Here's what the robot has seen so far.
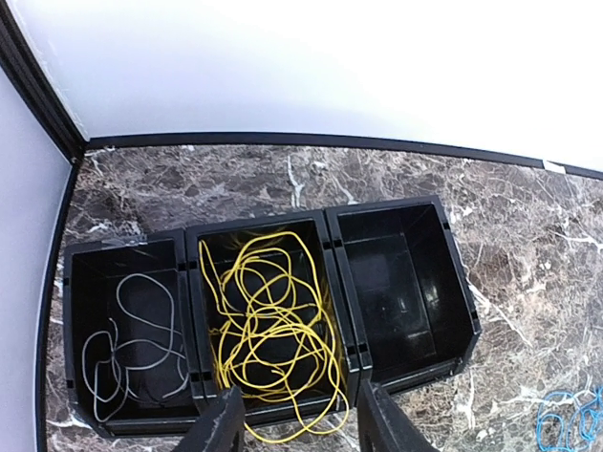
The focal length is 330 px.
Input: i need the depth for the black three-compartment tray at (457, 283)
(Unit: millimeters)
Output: 279
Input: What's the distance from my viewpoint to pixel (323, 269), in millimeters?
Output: 272
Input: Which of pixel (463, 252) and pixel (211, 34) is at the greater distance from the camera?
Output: pixel (463, 252)
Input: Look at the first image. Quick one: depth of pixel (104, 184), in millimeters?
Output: 359
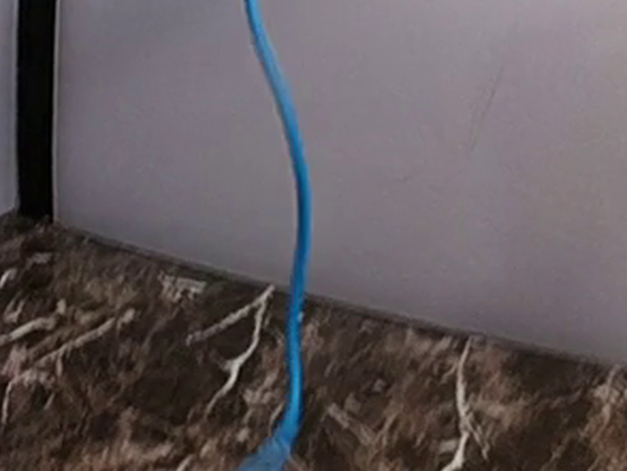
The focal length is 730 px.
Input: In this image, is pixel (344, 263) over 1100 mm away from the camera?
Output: No.
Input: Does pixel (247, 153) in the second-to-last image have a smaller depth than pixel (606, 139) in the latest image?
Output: Yes.
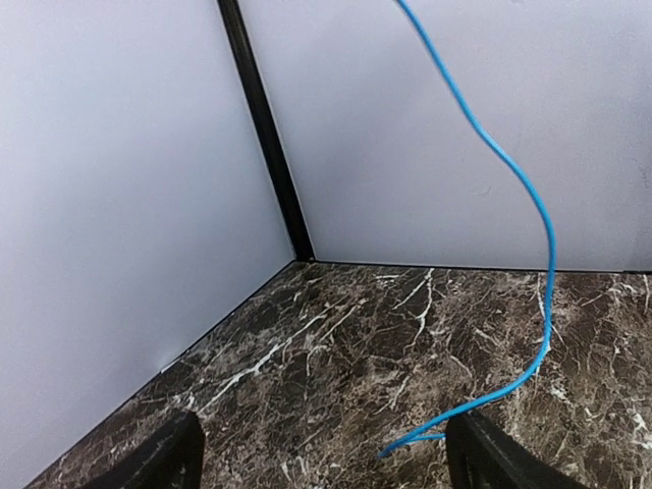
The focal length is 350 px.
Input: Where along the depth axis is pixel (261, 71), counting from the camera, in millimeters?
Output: 638
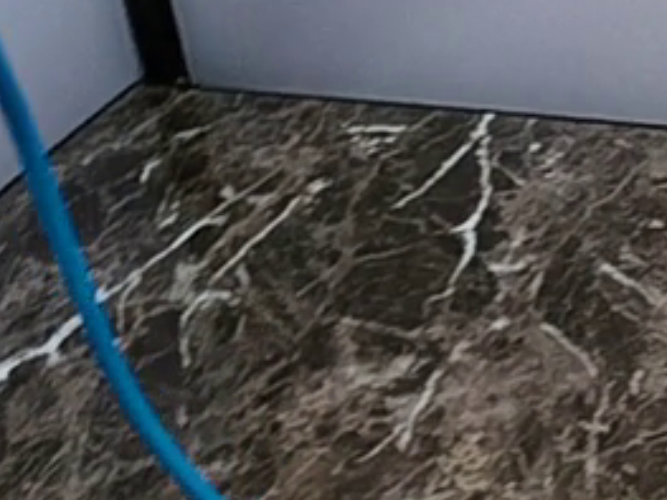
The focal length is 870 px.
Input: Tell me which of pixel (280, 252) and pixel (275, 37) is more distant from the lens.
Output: pixel (275, 37)
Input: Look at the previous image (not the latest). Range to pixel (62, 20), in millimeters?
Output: 344
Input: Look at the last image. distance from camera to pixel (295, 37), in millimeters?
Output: 692
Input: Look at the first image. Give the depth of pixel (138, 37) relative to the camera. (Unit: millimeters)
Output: 272
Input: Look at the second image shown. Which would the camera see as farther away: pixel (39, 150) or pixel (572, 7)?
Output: pixel (39, 150)
